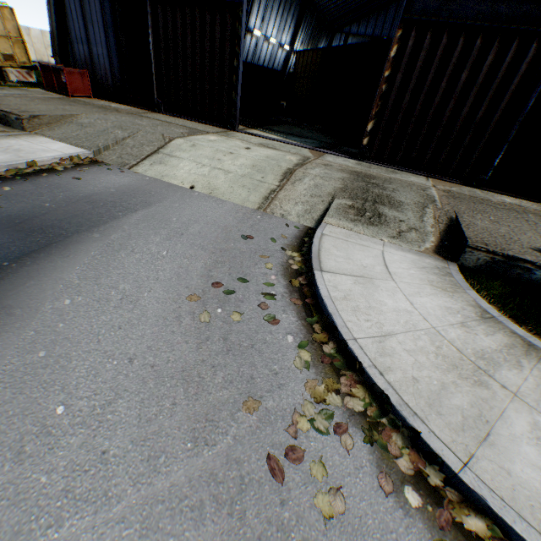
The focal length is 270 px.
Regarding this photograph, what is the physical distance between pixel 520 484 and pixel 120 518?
11.0ft

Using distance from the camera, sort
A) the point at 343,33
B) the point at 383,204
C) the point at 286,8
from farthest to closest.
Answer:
the point at 343,33, the point at 286,8, the point at 383,204

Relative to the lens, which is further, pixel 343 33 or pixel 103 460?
pixel 343 33

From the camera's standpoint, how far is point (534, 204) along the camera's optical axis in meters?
9.09

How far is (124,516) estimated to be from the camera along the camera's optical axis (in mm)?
2006

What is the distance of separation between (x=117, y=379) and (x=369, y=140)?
11.5 m

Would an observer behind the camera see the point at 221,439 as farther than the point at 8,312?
No

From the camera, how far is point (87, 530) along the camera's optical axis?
1923mm

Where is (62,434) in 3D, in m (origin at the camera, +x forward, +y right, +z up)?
(2.38, -1.83, -1.44)

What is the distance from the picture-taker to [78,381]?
2.77 meters

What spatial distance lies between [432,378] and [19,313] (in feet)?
16.7

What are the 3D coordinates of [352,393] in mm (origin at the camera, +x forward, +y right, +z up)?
(3102, 935, -1410)

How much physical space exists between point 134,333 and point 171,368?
0.73 meters

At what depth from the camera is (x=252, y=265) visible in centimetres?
497

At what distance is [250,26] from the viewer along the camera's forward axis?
26734 mm

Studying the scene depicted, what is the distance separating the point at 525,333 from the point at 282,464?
13.9 feet

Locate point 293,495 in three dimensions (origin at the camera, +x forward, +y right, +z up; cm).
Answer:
(226, 19, -188)

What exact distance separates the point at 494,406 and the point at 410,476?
1.36 m

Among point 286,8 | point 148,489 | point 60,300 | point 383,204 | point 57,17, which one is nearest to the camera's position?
point 148,489

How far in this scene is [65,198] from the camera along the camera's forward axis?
6.08 meters

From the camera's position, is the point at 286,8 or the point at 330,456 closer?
the point at 330,456

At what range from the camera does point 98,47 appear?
13539 millimetres

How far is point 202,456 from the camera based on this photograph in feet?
7.84
